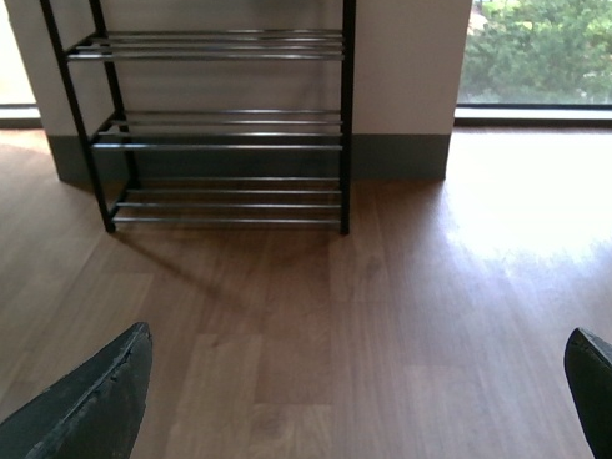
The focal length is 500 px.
Q1. I need the depth offset of pixel [527, 10] relative to pixel [120, 314], please. (Unit: m) Answer in a sentence.
A1. With pixel [120, 314] set to zero depth, pixel [527, 10] sits at 0.58 metres.

Q2. between pixel [381, 368] and pixel [532, 149] which is further from camera
Answer in a sentence.
A2. Depth comparison of pixel [381, 368] and pixel [532, 149]: the farther is pixel [532, 149].

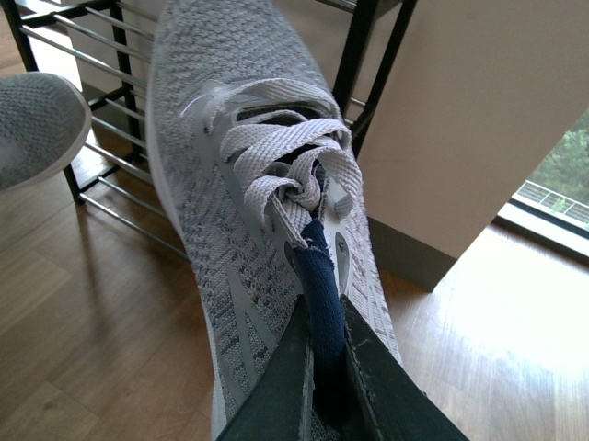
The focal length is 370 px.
Q3. I need the depth offset of pixel [87, 208] relative to pixel [260, 380], please. (Unit: m) Answer in a sentence.
A3. With pixel [260, 380] set to zero depth, pixel [87, 208] sits at 0.69 metres.

Q4. between pixel [127, 199] and pixel [236, 94] which is further from camera
Answer in a sentence.
A4. Depth comparison of pixel [127, 199] and pixel [236, 94]: the farther is pixel [127, 199].

